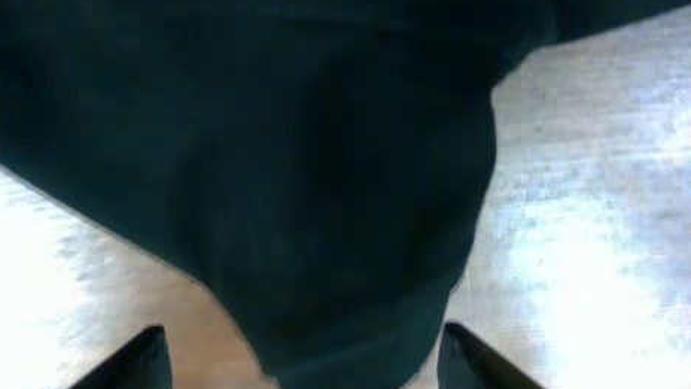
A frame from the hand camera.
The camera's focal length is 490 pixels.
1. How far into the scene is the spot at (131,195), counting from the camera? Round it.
Roughly 15 centimeters.
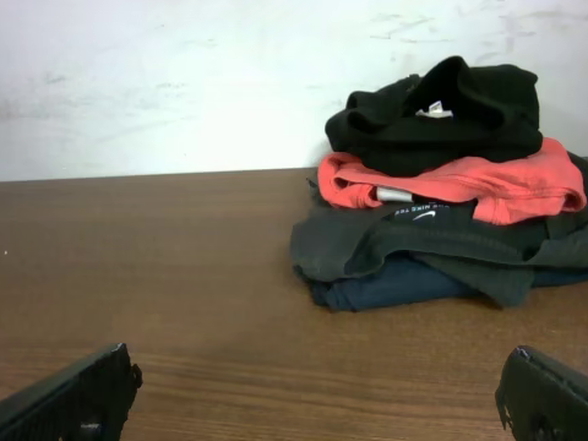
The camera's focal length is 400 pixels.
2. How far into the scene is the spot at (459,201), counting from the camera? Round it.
Roughly 32 centimeters.
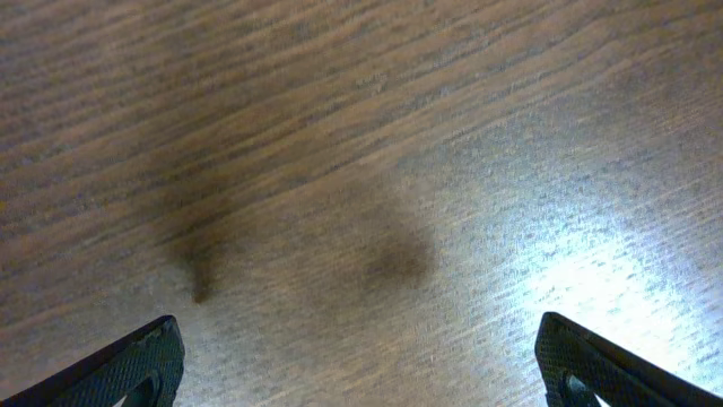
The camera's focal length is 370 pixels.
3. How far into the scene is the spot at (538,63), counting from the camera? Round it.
Roughly 11 centimeters.
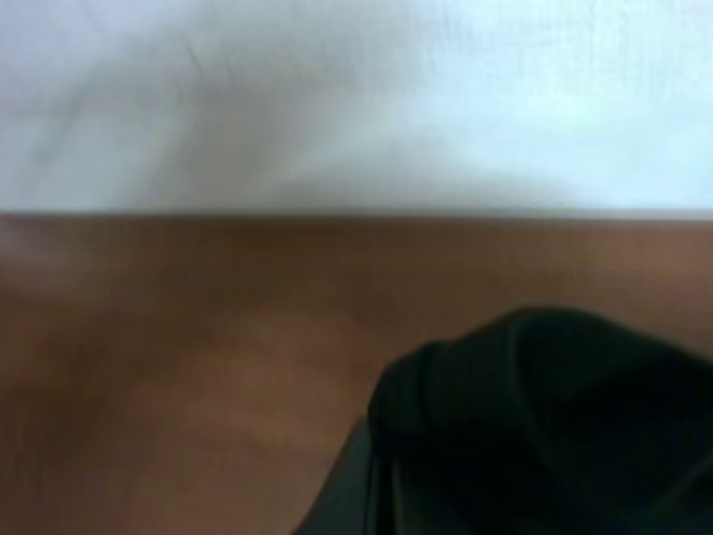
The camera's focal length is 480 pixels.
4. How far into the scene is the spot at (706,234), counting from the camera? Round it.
Roughly 24 centimeters.
